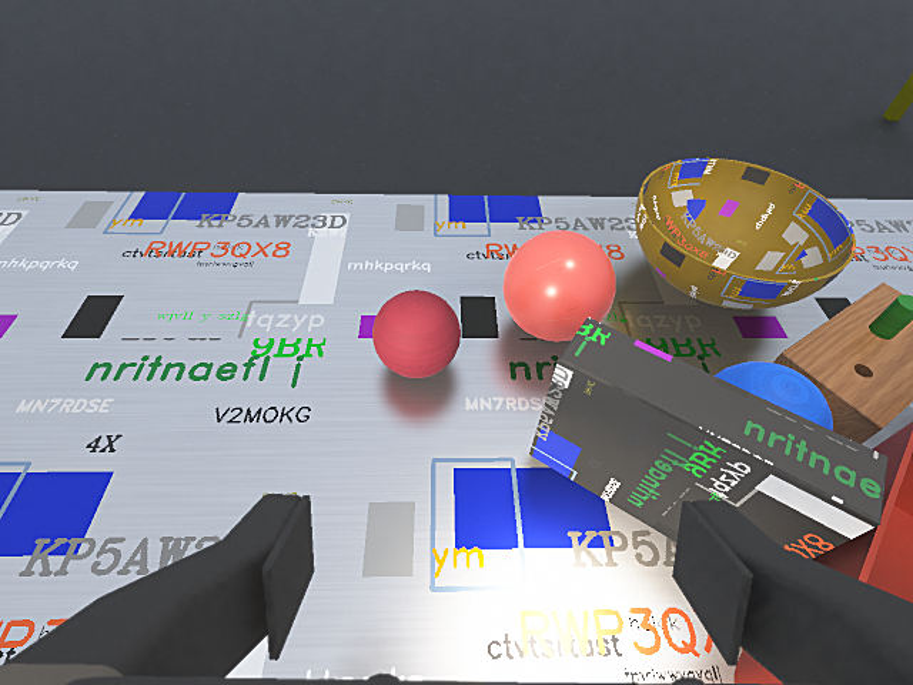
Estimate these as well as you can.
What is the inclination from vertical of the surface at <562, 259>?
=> 70°
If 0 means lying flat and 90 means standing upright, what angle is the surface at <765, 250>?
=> 39°
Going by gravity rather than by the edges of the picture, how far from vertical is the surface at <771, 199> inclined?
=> 17°
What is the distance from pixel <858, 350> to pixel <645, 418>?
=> 15.7 centimetres
